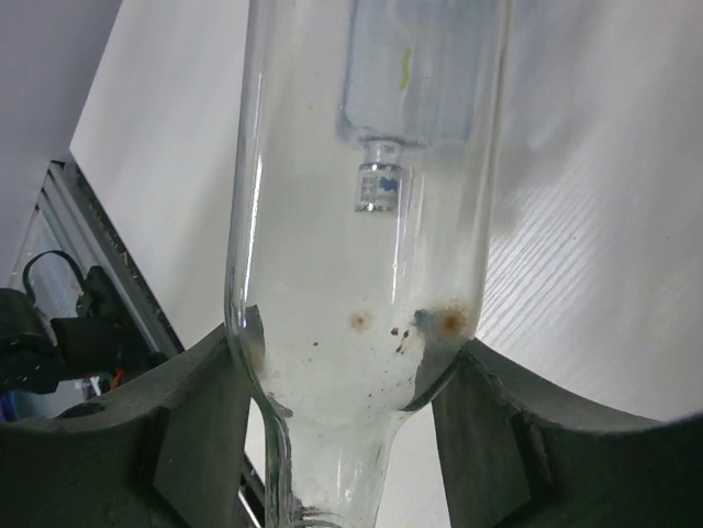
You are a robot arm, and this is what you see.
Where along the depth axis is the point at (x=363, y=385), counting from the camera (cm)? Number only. 11.7
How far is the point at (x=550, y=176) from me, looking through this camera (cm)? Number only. 25.0
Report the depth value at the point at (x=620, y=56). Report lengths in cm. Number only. 23.3
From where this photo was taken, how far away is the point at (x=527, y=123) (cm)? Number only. 25.9
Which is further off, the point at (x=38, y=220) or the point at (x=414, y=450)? point at (x=38, y=220)
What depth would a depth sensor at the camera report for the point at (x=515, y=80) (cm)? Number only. 26.4
